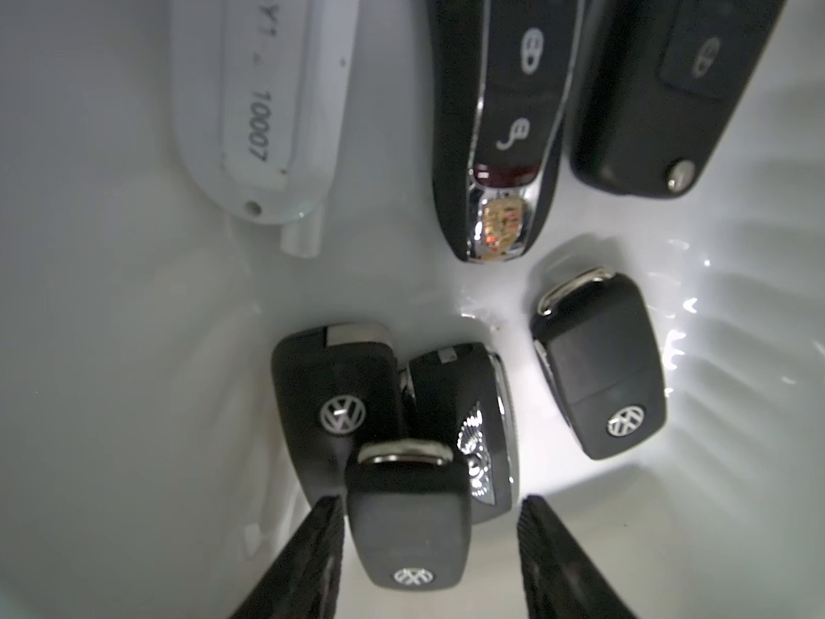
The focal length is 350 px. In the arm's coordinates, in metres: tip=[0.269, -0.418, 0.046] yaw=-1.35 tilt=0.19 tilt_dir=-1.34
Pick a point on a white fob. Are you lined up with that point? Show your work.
White fob: pixel (266, 108)
Where the gripper would land: (427, 511)
Error right in the image ≈ -0.028 m
Error up in the image ≈ 0.091 m
Image right, in the arm's axes = (cos(yaw), sin(yaw)) = (cos(-1.35), sin(-1.35)) = (0.219, -0.976)
Image up, in the arm's axes = (-sin(yaw), cos(yaw)) = (0.976, 0.219)
Move = error right × image right + error up × image up = -0.028 × (0.219, -0.976) + 0.091 × (0.976, 0.219) = (0.083, 0.047) m
Goal = tip + move = (0.269, -0.418) + (0.083, 0.047) = (0.352, -0.371) m
Length of the move = √(0.083² + 0.047²) = 0.095 m
Lined up (within 0.02 m)? 0.095 ≥ 0.02, so no
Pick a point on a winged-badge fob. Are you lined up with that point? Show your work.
Winged-badge fob: pixel (475, 423)
Where the gripper would land: (427, 511)
Error right in the image ≈ 0.017 m
Error up in the image ≈ 0.013 m
Image right, in the arm's axes = (cos(yaw), sin(yaw)) = (cos(-1.35), sin(-1.35)) = (0.219, -0.976)
Image up, in the arm's axes = (-sin(yaw), cos(yaw)) = (0.976, 0.219)
Move = error right × image right + error up × image up = 0.017 × (0.219, -0.976) + 0.013 × (0.976, 0.219) = (0.016, -0.014) m
Goal = tip + move = (0.269, -0.418) + (0.016, -0.014) = (0.285, -0.432) m
Length of the move = √(0.016² + (-0.014)²) = 0.021 m
Lined up (within 0.02 m)? 0.021 ≥ 0.02, so no
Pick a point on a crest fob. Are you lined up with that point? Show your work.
Crest fob: pixel (501, 134)
Where the gripper would land: (427, 511)
Error right in the image ≈ 0.018 m
Error up in the image ≈ 0.087 m
Image right, in the arm's axes = (cos(yaw), sin(yaw)) = (cos(-1.35), sin(-1.35)) = (0.219, -0.976)
Image up, in the arm's axes = (-sin(yaw), cos(yaw)) = (0.976, 0.219)
Move = error right × image right + error up × image up = 0.018 × (0.219, -0.976) + 0.087 × (0.976, 0.219) = (0.089, 0.001) m
Goal = tip + move = (0.269, -0.418) + (0.089, 0.001) = (0.358, -0.417) m
Length of the move = √(0.089² + 0.001²) = 0.089 m
Lined up (within 0.02 m)? 0.089 ≥ 0.02, so no
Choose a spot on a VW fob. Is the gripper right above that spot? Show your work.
VW fob: pixel (335, 396)
Where the gripper would land: (427, 511)
Error right in the image ≈ -0.023 m
Error up in the image ≈ 0.028 m
Image right, in the arm's axes = (cos(yaw), sin(yaw)) = (cos(-1.35), sin(-1.35)) = (0.219, -0.976)
Image up, in the arm's axes = (-sin(yaw), cos(yaw)) = (0.976, 0.219)
Move = error right × image right + error up × image up = -0.023 × (0.219, -0.976) + 0.028 × (0.976, 0.219) = (0.022, 0.029) m
Goal = tip + move = (0.269, -0.418) + (0.022, 0.029) = (0.291, -0.389) m
Length of the move = √(0.022² + 0.029²) = 0.036 m
Lined up (within 0.02 m)? 0.036 ≥ 0.02, so no
